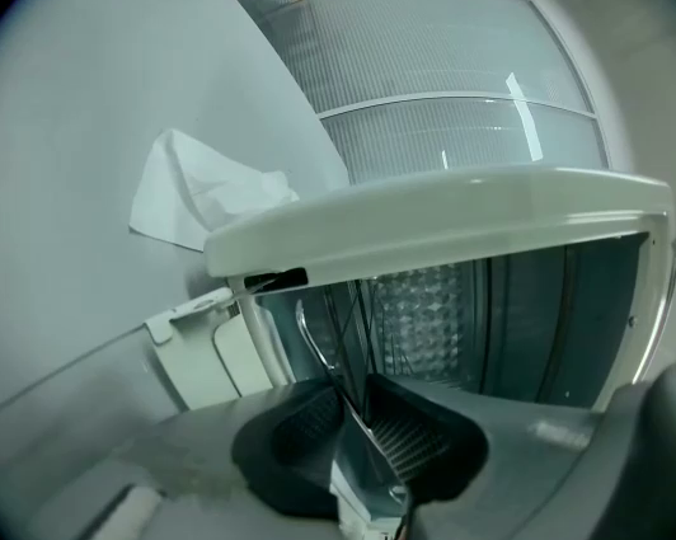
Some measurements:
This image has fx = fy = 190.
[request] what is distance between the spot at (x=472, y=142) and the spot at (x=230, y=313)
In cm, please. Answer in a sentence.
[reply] Going straight from the spot at (x=472, y=142) to the spot at (x=230, y=313) covers 101.6 cm.
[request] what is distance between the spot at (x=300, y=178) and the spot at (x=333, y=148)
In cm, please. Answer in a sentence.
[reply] Going straight from the spot at (x=300, y=178) to the spot at (x=333, y=148) covers 37.6 cm.
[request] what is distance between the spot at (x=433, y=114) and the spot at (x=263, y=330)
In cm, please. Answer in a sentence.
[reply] Going straight from the spot at (x=433, y=114) to the spot at (x=263, y=330) covers 101.0 cm.
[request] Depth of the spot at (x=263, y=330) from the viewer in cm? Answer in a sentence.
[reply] The camera sees the spot at (x=263, y=330) at a depth of 7.4 cm.
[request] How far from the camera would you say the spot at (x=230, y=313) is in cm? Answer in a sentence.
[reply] The z-distance from the camera to the spot at (x=230, y=313) is 6.5 cm.
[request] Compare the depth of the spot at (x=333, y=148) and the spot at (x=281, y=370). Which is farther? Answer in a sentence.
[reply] Looking at the spot at (x=333, y=148) and the spot at (x=281, y=370), the one further back is the spot at (x=333, y=148).
